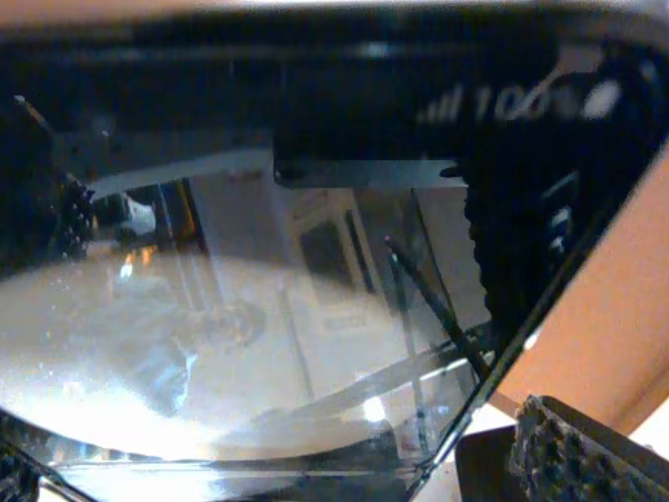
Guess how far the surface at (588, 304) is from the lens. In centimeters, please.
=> 88.8
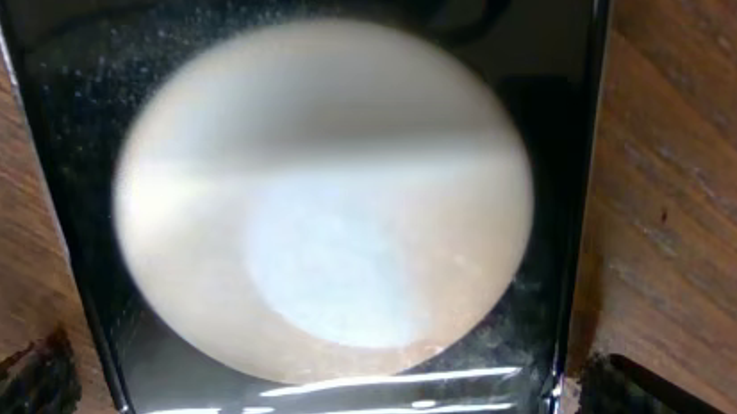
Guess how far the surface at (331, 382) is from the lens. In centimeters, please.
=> 9.2
